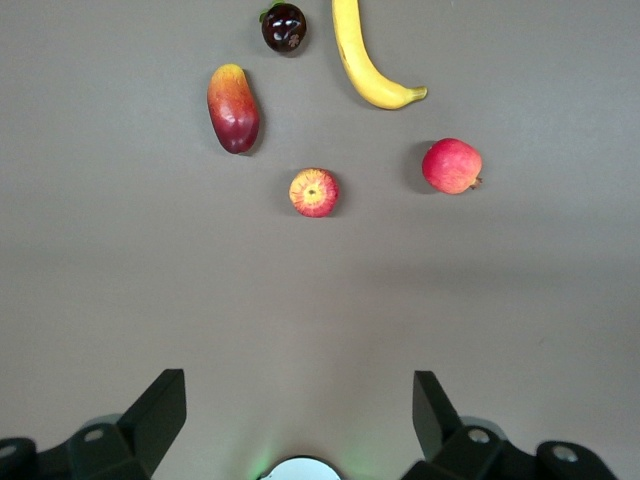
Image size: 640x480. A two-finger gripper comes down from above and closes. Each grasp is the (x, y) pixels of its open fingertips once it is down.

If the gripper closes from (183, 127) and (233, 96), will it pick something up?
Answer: No

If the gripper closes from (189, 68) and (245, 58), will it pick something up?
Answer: No

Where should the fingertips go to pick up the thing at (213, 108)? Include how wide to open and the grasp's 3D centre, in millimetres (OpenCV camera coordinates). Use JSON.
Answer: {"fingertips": [[207, 119], [262, 102]], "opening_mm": 85, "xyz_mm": [-128, -193, 558]}

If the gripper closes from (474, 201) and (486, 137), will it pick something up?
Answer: No

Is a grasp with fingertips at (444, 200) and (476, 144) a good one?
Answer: Yes

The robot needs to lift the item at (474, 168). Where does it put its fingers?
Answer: [[444, 198], [455, 133]]

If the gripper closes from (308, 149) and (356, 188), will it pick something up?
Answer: No

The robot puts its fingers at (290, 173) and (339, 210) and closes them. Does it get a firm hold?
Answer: Yes

